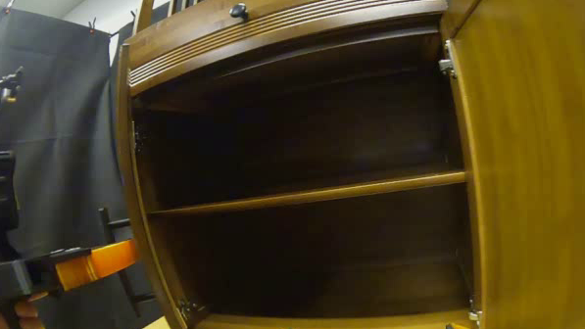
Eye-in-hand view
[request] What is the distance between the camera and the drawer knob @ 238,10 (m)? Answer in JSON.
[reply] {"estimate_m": 0.420}
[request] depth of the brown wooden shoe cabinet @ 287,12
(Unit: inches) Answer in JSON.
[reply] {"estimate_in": 16.2}
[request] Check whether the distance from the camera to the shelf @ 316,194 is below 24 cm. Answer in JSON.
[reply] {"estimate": false}
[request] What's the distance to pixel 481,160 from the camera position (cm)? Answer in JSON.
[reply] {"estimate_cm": 29.3}
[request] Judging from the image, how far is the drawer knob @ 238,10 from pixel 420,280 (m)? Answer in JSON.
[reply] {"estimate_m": 0.700}
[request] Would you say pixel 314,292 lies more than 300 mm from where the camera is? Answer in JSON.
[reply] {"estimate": true}
